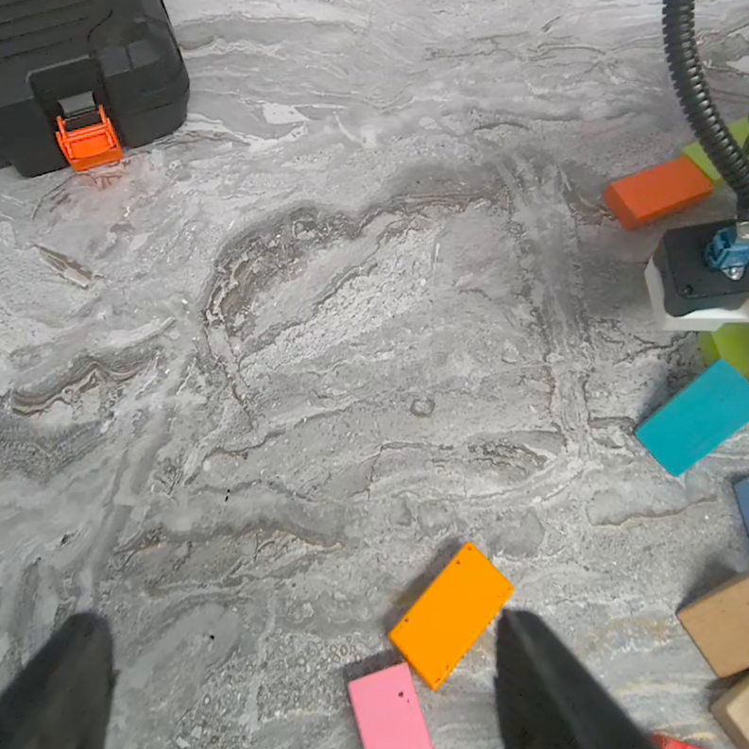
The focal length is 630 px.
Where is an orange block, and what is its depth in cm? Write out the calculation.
Location: (465, 598)
Edges: (410, 665), (493, 566)
Apparent span = √((493 - 410)² + (665 - 566)²) = 129 px
Actual span ≈ 5.7 cm
Depth = focal length × actual span / apparent span = 630 × 5.7 / 129 = 27.8 cm
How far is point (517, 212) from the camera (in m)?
0.42
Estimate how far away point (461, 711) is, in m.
0.29
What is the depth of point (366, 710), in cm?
27.8
